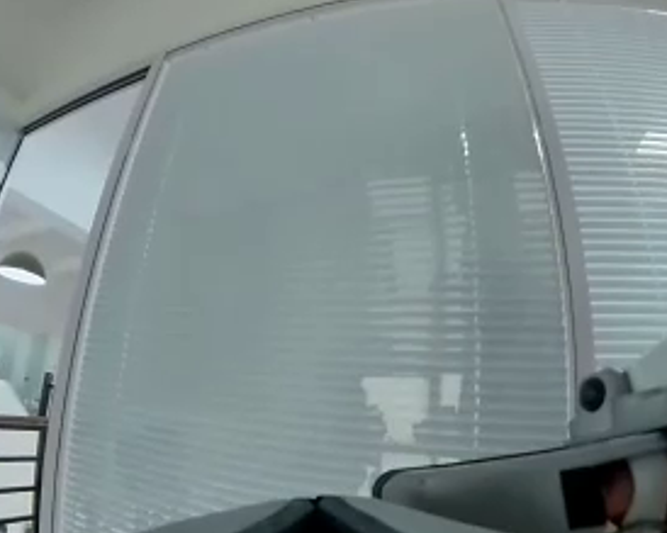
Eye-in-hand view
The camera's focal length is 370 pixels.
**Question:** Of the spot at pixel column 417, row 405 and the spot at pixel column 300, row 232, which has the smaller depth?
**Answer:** spot at pixel column 417, row 405

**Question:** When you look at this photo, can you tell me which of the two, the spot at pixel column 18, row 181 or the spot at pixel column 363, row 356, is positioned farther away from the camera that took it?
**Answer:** spot at pixel column 18, row 181

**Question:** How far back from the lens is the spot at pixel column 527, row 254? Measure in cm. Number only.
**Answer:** 63.9

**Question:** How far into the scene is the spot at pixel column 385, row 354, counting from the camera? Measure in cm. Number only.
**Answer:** 63.4

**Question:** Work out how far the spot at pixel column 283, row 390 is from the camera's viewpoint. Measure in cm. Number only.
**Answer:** 65.2

